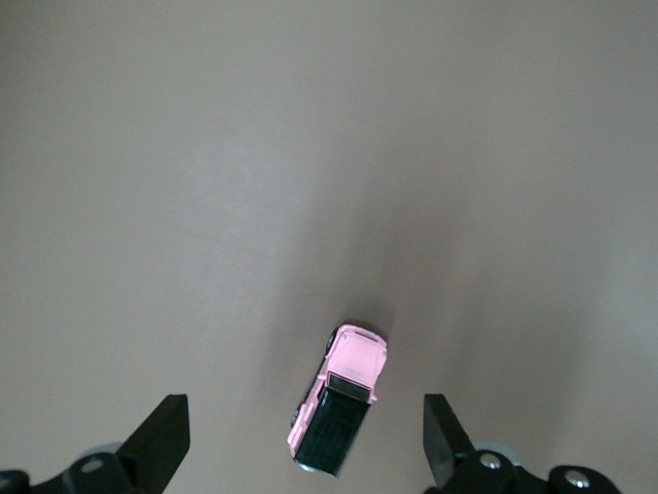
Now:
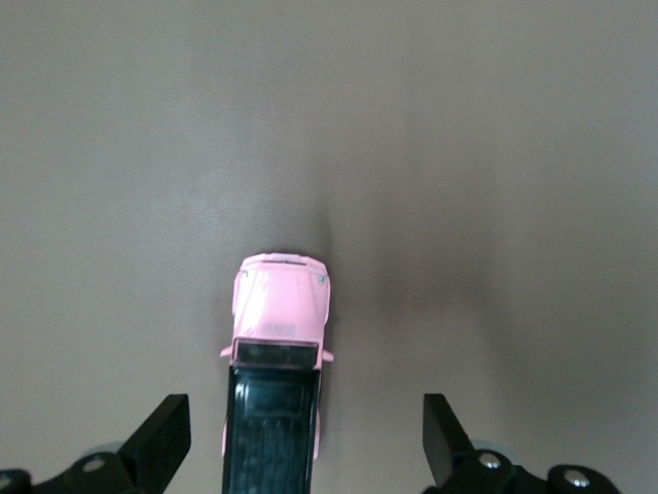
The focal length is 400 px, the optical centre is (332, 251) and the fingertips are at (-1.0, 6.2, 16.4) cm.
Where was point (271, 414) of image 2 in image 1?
[336, 419]
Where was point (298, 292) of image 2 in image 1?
[369, 356]
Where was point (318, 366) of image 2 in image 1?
[370, 402]
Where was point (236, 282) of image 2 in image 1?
[337, 338]
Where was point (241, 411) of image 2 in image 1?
[321, 412]
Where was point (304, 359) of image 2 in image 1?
[362, 395]
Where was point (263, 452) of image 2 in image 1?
[325, 438]
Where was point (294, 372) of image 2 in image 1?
[355, 401]
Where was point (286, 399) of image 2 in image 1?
[347, 414]
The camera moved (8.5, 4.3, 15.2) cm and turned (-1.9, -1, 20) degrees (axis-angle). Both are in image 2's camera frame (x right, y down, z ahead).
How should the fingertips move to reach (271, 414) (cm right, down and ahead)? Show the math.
In image 1: (336, 419)
Lens distortion: small
Corrected for the turn = (336, 419) rotated by (1.9, 1, -20) degrees = (397, 392)
Shift in x = 397 - 271 = 126 px
Pixels from centre = 397 - 332 = 65 px
Depth = (focal length * move right - pixels from centre * move ahead) / shift = (400 * 8.5 - 65 * 15.2) / 126 = (3400 - 988) / 126 = 2412 / 126 = 19.1 cm
Right of the camera = (x - centre x) * depth / focal length = (271 - 332) * 19.1 / 400 = -2.9 cm
Down from the camera = (y - centre y) * depth / focal length = (414 - 251) * 19.1 / 400 = 7.8 cm
From the fingertips = (right, down, depth) - fingertips = (-2.9, 7.8, 19.1) - (-1.0, 6.2, 16.4) = (-1.9, 1.6, 2.7) cm
Would closing now pinch that exact spot? no
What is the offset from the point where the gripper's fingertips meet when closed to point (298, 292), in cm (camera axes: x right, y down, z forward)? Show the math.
In image 1: (369, 356)
Lens distortion: small
Corrected for the turn = (369, 356) rotated by (1.9, 1, -20) degrees = (407, 322)
Shift in x = 407 - 298 = 109 px
Pixels from centre = 407 - 332 = 75 px
Depth = (focal length * move right - pixels from centre * move ahead) / shift = (400 * 8.5 - 75 * 15.2) / 109 = (3400 - 1140) / 109 = 2260 / 109 = 20.7 cm
Right of the camera = (x - centre x) * depth / focal length = (298 - 332) * 20.7 / 400 = -1.8 cm
Down from the camera = (y - centre y) * depth / focal length = (292 - 251) * 20.7 / 400 = 2.1 cm
From the fingertips = (right, down, depth) - fingertips = (-1.8, 2.1, 20.7) - (-1.0, 6.2, 16.4) = (-0.8, -4.1, 4.3) cm
Would closing now pinch that exact spot? no
